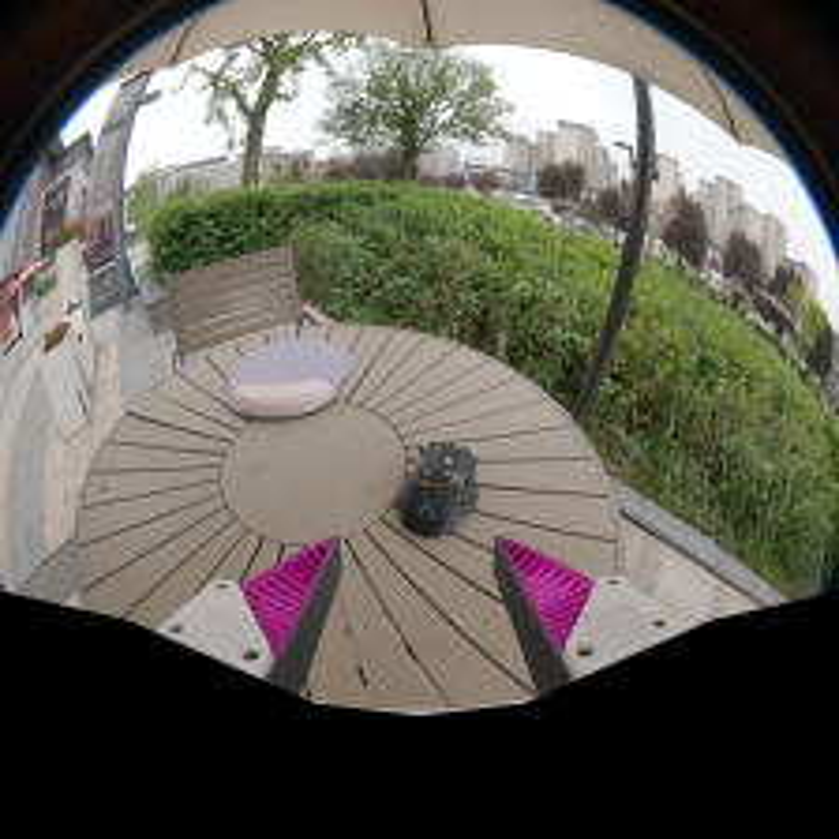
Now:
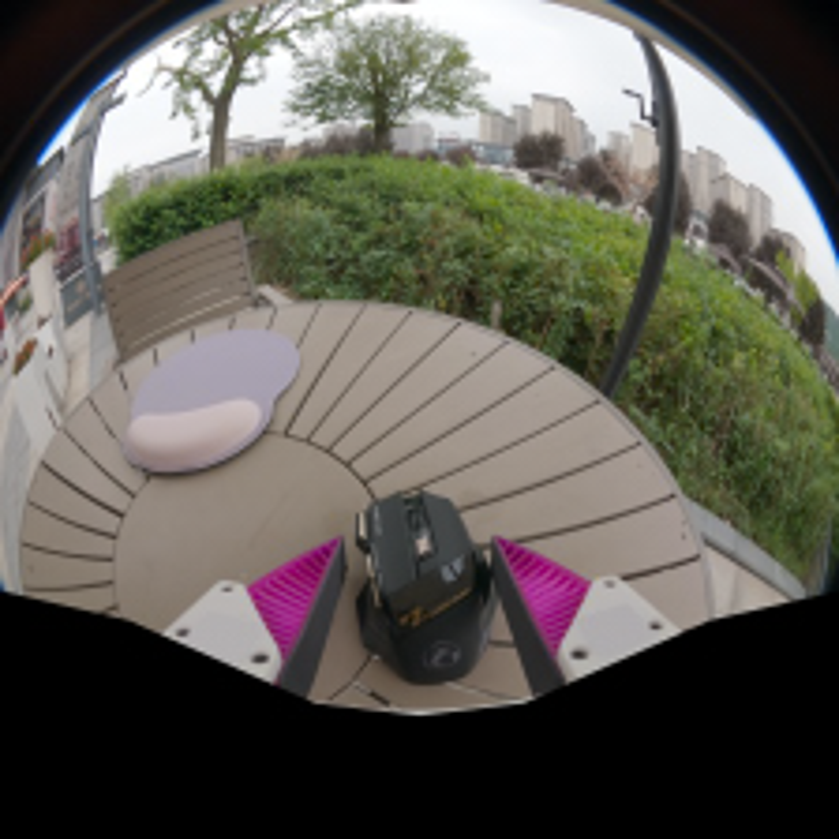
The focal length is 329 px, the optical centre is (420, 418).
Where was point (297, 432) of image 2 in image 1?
[355, 401]
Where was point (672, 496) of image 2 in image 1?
[593, 458]
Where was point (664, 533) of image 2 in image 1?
[582, 477]
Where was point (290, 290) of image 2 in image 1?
[318, 308]
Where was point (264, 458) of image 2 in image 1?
[334, 414]
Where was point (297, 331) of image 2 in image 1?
[348, 344]
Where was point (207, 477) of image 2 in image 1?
[296, 422]
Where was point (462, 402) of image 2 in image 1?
[455, 393]
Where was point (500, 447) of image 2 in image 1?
[474, 418]
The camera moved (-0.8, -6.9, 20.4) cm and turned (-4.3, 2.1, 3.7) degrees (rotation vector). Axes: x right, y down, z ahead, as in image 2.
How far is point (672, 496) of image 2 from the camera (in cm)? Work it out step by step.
In image 1: (593, 458)
Lens distortion: too large to triangulate
Depth by eye ≈ 24.9 cm
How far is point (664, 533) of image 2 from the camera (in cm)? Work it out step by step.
In image 1: (582, 477)
Lens distortion: too large to triangulate
Depth by eye ≈ 22.0 cm
